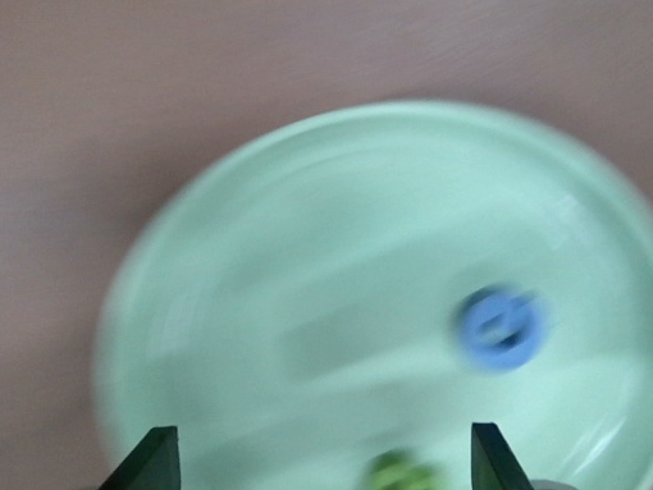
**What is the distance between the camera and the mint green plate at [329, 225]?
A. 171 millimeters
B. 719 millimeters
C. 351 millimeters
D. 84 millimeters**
A

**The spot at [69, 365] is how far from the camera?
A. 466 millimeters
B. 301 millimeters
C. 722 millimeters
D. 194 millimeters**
D

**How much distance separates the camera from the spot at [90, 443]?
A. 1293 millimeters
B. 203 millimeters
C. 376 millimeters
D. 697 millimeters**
B

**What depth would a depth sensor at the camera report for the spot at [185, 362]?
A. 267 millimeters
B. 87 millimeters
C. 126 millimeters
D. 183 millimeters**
D

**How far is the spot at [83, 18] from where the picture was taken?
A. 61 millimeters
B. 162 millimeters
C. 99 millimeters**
B

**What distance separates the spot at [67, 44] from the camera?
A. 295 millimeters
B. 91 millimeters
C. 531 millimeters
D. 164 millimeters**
D

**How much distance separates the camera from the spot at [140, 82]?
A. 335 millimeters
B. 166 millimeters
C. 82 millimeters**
B

